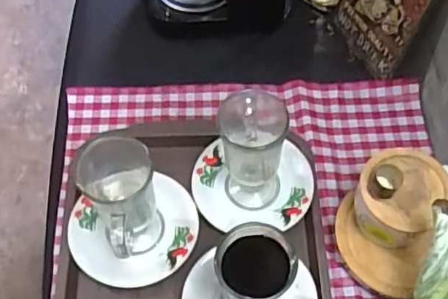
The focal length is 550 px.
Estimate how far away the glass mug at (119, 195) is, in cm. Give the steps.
Endpoints: (103, 134), (134, 255)
Physical size: about 13.3 cm
Apparent size = sqrt((134 - 103)^2 + (255 - 134)^2) = 125 px
Depth = focal length * physical size / apparent size = 550 * 13.3 / 125 = 58.5 cm
